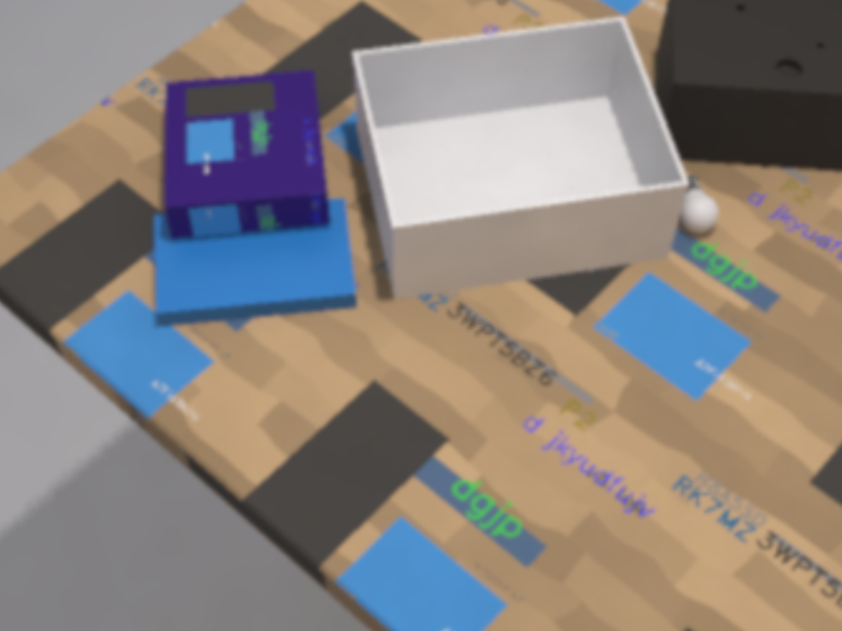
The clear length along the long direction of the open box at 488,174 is 0.162 metres.
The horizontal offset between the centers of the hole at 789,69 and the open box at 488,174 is 0.169 metres.
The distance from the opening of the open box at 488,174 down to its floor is 0.065 metres.
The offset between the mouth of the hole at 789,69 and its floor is 0.005 metres.
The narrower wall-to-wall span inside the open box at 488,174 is 0.130 metres.
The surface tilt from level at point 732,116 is 90 degrees.
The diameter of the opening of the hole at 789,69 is 0.016 metres.
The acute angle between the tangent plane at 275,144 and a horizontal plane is 8 degrees.
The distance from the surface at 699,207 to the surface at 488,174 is 0.132 metres.
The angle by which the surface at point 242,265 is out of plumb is 90 degrees.
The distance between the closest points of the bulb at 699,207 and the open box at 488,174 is 0.013 metres.
